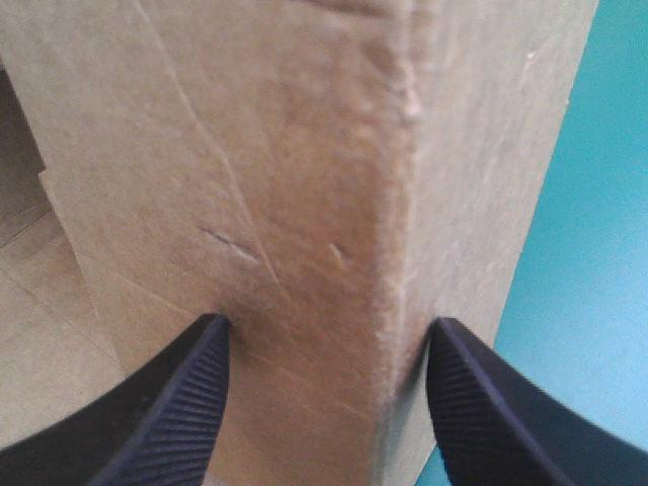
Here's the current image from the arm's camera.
Query: Would you say the spot at pixel (x=379, y=138) lies more than 4.8 in from where the camera is?
Result: No.
Query: I'd like the distance from the camera to the spot at pixel (x=189, y=301). (Unit: inches) Tell me briefly.
Result: Maybe 5.3 in.
Query: In this picture, how far from the camera is the spot at pixel (x=571, y=304) in inches? Tell me briefly.
Result: Its depth is about 8.9 in.
Query: What's the as-the-crow-flies distance from the spot at pixel (x=549, y=85) to the spot at pixel (x=373, y=153) in inches? Tell me briefly.
Result: Straight line: 2.8 in.
Query: Depth reading at the spot at pixel (x=373, y=153) in inches? Tell me briefly.
Result: Somewhere near 3.0 in.
Query: Please compare the spot at pixel (x=549, y=85) and the spot at pixel (x=336, y=189) and say which is nearer to the camera. Tell me briefly.
Result: That's the spot at pixel (x=336, y=189).
Query: Can you tell how far the spot at pixel (x=543, y=233) is from the camera in inches? Tell me briefly.
Result: 9.8 in, roughly.
